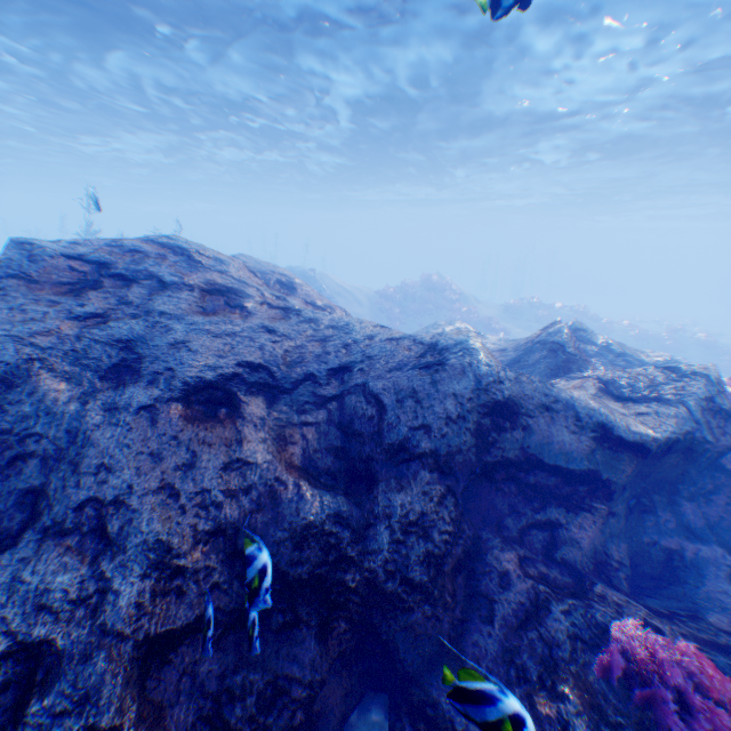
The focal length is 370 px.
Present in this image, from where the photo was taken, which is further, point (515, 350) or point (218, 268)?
point (515, 350)

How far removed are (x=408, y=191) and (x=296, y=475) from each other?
133ft

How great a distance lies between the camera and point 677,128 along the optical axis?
63.1 ft

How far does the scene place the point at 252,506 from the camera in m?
3.62

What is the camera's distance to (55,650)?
253cm

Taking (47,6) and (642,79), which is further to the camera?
(642,79)

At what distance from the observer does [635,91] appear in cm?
1554

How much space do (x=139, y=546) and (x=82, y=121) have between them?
2904cm

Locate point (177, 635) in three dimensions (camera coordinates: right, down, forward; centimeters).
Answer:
(-150, 215, 291)

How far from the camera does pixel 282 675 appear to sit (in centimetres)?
317

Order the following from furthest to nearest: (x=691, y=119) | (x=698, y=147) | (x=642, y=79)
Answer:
1. (x=698, y=147)
2. (x=691, y=119)
3. (x=642, y=79)

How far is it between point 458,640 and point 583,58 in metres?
18.3

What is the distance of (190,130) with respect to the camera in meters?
22.8

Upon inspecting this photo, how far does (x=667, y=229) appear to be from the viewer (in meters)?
62.5

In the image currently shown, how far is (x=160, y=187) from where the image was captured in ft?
142

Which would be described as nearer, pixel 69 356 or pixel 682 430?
pixel 69 356

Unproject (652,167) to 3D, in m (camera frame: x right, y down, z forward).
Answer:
(20.82, -14.36, 26.48)

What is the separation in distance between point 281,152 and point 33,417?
92.7ft

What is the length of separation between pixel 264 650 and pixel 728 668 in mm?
4510

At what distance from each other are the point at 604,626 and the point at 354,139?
26.0 m

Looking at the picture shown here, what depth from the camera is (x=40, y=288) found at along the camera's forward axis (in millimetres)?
4531

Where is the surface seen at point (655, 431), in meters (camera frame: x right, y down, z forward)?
(3.89, 0.88, 4.91)

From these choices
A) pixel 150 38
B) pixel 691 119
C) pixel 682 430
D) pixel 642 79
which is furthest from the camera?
pixel 691 119
